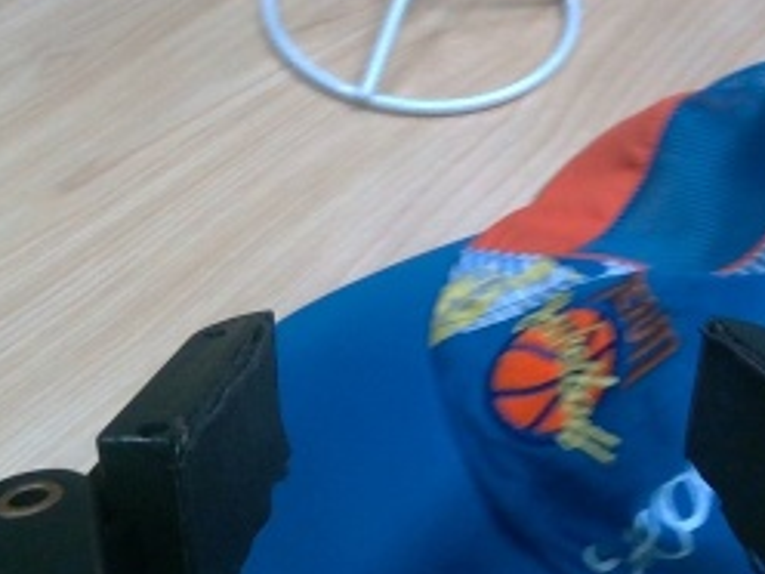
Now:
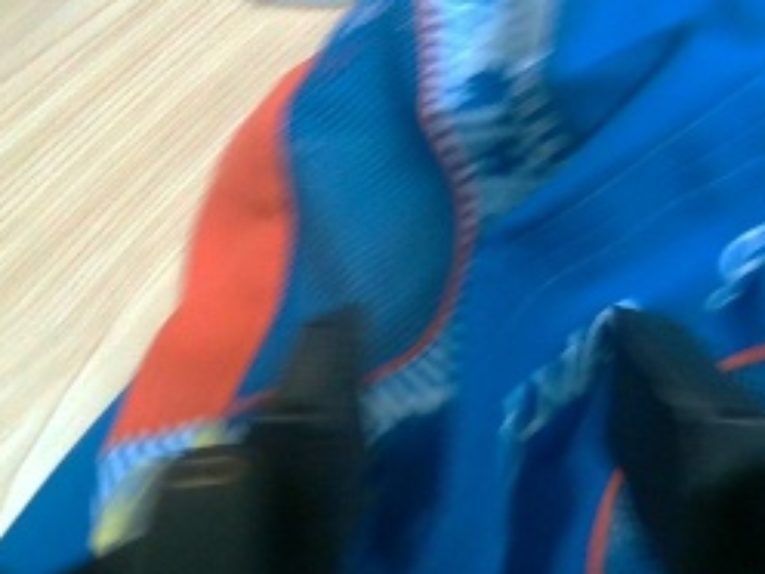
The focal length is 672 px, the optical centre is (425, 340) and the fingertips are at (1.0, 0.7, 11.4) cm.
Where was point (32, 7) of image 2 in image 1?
[163, 97]
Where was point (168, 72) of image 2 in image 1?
[275, 156]
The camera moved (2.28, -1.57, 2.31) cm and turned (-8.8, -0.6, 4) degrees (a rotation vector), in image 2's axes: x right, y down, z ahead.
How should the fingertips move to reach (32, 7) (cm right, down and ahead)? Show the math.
In image 1: (163, 97)
Lens distortion: small
With the camera's turn undone = (163, 97) rotated by (8.8, 0.6, -4) degrees = (132, -6)
Parallax in x = 132 - 32 = 100 px
Pixels from centre = 132 - 425 = -293 px
Depth = (focal length · move right - pixels from centre · move ahead) / parallax = (672 · 2.28 - (-293) · 2.31) / 100 = (1532.16 - (-676.83)) / 100 = 2208.99 / 100 = 22.1 cm
Right of the camera ≈ -13.1 cm
Down from the camera ≈ -11.1 cm
Offset = (right, down, depth) - fingertips = (-13.1, -11.1, 22.1) - (1.0, 0.7, 11.4) = (-14.1, -11.8, 10.7) cm
Between the fingers? no
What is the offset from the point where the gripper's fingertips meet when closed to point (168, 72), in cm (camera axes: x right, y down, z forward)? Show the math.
In image 1: (275, 156)
Lens distortion: small
With the camera's turn undone = (275, 156) rotated by (8.8, 0.6, -4) degrees = (257, 52)
Parallax in x = 257 - 168 = 89 px
Pixels from centre = 257 - 425 = -168 px
Depth = (focal length · move right - pixels from centre · move ahead) / parallax = (672 · 2.28 - (-168) · 2.31) / 89 = (1532.16 - (-388.08)) / 89 = 1920.24 / 89 = 21.6 cm
Right of the camera ≈ -8.4 cm
Down from the camera ≈ -8.7 cm
Offset = (right, down, depth) - fingertips = (-8.4, -8.7, 21.6) - (1.0, 0.7, 11.4) = (-9.4, -9.4, 10.2) cm
Between the fingers? no
